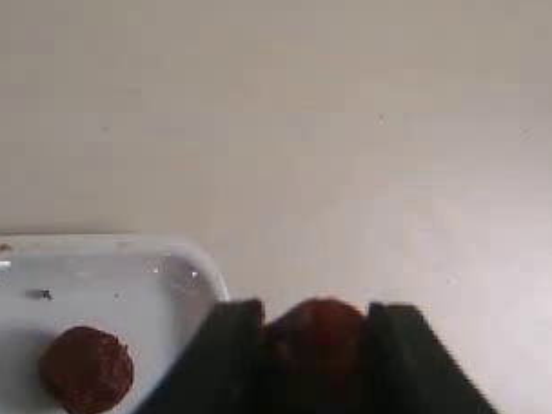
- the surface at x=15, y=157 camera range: 309 mm
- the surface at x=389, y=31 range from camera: 426 mm
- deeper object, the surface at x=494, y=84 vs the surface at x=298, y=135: the surface at x=494, y=84
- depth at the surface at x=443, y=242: 434 mm
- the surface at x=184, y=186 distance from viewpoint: 348 mm
